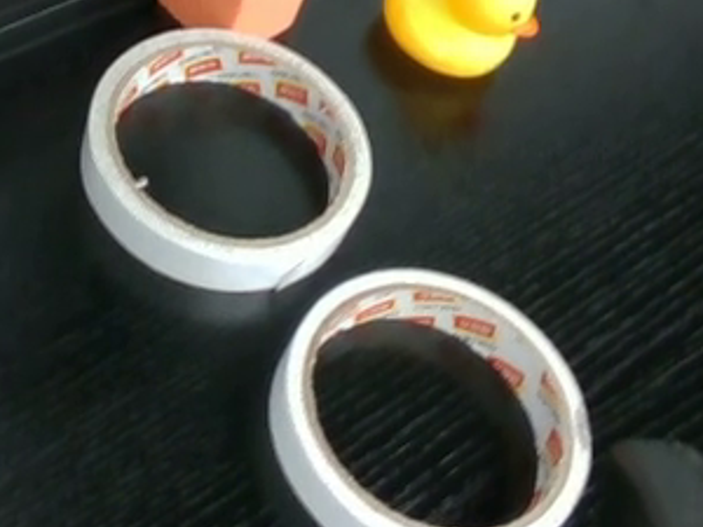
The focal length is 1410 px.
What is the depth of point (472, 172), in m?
0.500
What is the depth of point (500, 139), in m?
0.512
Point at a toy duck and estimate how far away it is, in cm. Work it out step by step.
Pixel: (455, 15)
Endpoints: (385, 14), (535, 14)
Size in pixels = 535 - 385 = 150 px
Real size ≈ 5.4 cm
Distance from the camera = focal length × real size / size in pixels = 1410 × 5.4 / 150 = 50.8 cm
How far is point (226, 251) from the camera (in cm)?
44.0
